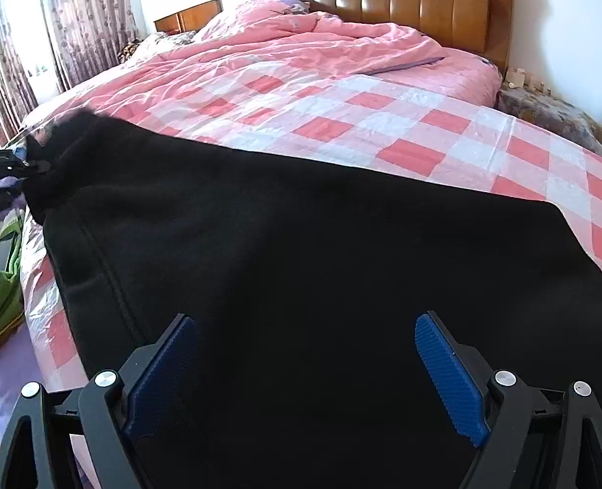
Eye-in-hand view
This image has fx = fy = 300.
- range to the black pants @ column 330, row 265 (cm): 18.8
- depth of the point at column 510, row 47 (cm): 101.9
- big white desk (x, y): not found
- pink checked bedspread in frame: true
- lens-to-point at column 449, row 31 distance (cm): 106.5
